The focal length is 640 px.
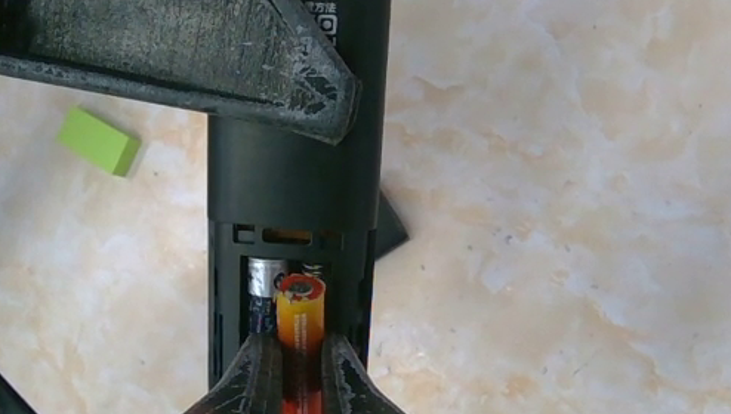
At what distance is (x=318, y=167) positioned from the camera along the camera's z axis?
0.140 metres

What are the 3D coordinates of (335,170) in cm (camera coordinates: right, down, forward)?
(-0.7, -0.8, 14.1)

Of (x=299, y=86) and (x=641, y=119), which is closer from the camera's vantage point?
(x=299, y=86)

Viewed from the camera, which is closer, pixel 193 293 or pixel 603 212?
pixel 603 212

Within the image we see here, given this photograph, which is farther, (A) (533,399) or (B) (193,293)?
(B) (193,293)

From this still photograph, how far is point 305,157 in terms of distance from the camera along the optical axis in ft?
0.459

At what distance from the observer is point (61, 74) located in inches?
4.77

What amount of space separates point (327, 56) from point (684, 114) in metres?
0.244

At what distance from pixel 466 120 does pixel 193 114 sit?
16.1cm

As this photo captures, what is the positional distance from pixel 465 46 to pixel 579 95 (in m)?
0.063

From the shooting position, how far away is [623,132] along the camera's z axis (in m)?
0.320

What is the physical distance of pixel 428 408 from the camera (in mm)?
327

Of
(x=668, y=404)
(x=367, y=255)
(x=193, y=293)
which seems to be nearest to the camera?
(x=367, y=255)

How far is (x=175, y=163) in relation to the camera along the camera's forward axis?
0.381m

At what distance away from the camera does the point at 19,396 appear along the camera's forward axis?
395 mm

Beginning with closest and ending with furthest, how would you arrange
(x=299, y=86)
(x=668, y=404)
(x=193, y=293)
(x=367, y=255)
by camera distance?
1. (x=299, y=86)
2. (x=367, y=255)
3. (x=668, y=404)
4. (x=193, y=293)

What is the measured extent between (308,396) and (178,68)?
76mm

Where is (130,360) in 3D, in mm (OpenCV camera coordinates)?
(-143, 93, 374)

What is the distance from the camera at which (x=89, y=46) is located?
126 millimetres

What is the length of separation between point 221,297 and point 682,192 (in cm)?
24.5

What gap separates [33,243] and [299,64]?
34.7 cm

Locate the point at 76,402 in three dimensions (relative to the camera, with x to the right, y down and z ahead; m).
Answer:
(-0.182, 0.123, 0.381)

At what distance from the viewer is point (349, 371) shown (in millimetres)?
113
